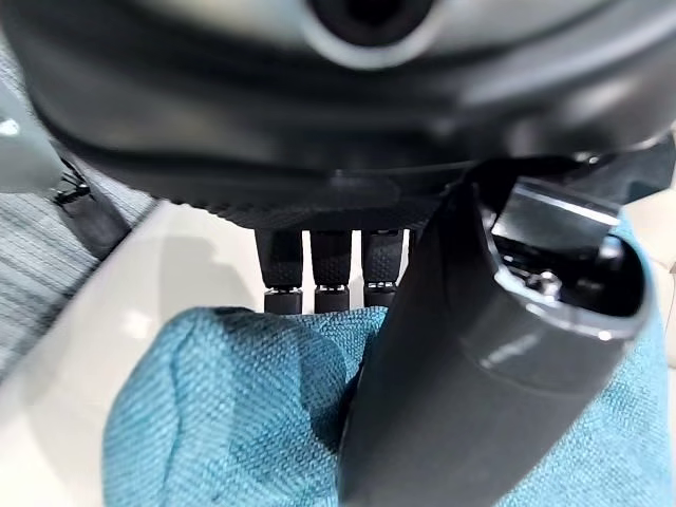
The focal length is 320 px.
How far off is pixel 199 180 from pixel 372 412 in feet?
0.202

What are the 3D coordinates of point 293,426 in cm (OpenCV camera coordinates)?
(-1.5, 4.1, 8.2)

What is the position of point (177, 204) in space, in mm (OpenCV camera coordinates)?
(-38, -13, 70)

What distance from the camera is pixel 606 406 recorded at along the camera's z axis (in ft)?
0.373

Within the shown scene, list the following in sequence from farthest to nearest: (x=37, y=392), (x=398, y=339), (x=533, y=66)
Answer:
(x=37, y=392)
(x=398, y=339)
(x=533, y=66)

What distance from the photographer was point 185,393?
0.080 m

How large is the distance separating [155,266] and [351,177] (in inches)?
9.16

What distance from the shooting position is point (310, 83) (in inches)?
1.86

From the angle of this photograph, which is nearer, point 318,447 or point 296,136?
point 296,136

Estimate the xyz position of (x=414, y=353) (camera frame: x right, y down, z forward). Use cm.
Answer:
(1.2, 1.7, 6.2)

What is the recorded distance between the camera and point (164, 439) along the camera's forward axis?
0.257ft

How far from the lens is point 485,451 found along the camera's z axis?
6.2 centimetres

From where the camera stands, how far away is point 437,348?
57mm

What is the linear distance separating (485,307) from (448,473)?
4.0 cm

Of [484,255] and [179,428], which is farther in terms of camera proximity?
[179,428]

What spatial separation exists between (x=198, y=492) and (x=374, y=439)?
4.6 cm

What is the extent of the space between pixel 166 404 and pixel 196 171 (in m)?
0.057

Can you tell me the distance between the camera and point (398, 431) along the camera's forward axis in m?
0.068

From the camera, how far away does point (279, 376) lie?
0.084 metres

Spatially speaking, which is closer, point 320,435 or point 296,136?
point 296,136

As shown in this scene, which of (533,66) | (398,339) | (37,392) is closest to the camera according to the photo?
(533,66)

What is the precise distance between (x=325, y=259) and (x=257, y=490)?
0.081 metres

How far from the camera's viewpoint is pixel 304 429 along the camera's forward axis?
82mm
